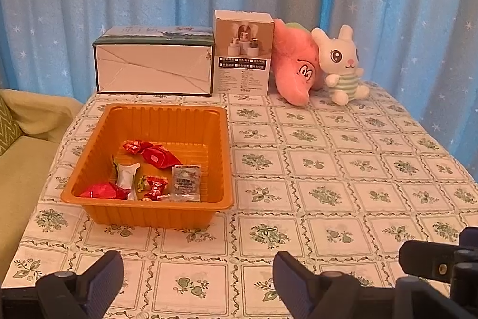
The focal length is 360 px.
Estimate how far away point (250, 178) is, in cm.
56.8
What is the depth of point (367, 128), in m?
0.722
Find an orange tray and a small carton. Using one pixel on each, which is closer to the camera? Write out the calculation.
Orange tray: pixel (195, 133), depth ≈ 63.6 cm
Small carton: pixel (243, 34), depth ≈ 75.3 cm
Depths: 63.6 < 75.3
Answer: orange tray
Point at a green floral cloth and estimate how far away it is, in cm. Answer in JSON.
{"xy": [332, 185], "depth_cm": 55.9}
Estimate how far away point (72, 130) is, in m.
0.667
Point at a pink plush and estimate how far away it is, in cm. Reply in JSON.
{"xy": [295, 67], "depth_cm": 79.4}
